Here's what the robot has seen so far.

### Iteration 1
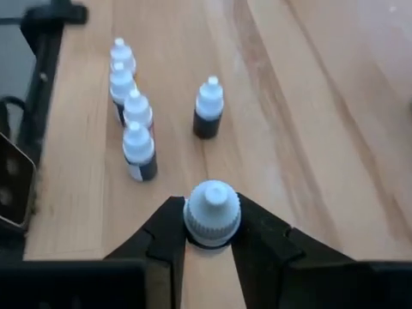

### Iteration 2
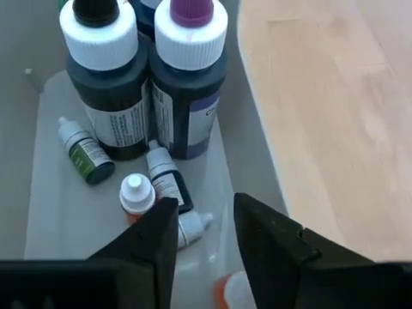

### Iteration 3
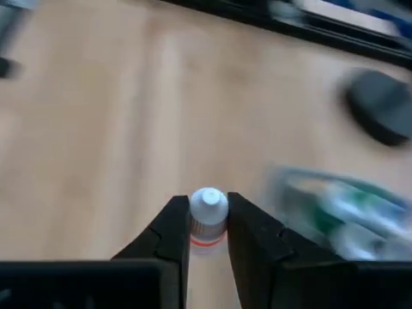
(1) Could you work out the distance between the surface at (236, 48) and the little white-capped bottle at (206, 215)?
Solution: About 416 mm apart.
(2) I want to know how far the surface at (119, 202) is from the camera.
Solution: 261 mm, roughly.
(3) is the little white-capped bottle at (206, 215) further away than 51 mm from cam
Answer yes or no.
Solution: Yes.
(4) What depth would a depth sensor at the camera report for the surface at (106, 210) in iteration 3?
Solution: Estimated at 253 mm.
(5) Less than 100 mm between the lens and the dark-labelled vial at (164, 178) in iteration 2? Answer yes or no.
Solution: No.
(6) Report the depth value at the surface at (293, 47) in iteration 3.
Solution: Somewhere near 516 mm.
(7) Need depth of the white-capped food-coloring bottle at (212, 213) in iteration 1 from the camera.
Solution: 82 mm from the camera.
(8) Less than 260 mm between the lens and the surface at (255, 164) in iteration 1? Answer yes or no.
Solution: Yes.
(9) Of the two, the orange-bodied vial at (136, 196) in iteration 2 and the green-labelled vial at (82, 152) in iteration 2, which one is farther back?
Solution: The green-labelled vial is further away.
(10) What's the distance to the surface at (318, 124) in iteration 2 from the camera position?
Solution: Close to 212 mm.
